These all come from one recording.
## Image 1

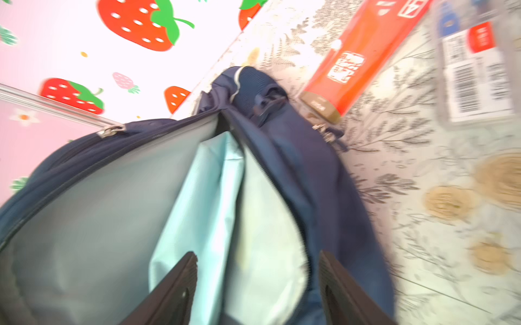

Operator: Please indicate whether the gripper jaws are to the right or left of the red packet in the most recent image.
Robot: Left.
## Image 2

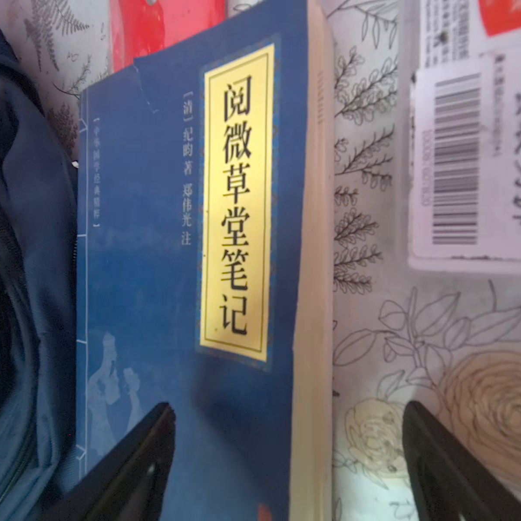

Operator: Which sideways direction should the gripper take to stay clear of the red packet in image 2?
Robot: Right.
